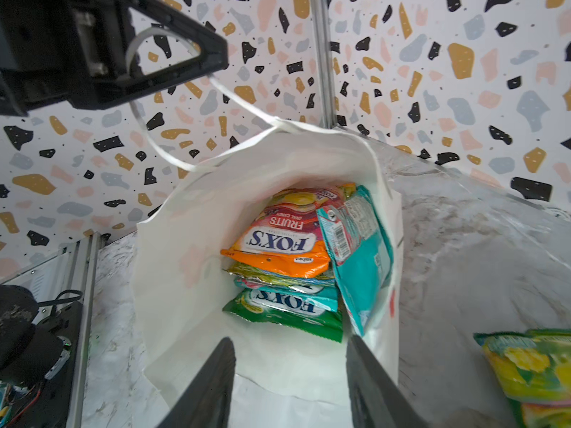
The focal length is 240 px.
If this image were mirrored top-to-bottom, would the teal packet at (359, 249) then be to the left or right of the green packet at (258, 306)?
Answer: right
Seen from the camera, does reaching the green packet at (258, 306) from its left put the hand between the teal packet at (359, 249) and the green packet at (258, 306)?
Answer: no
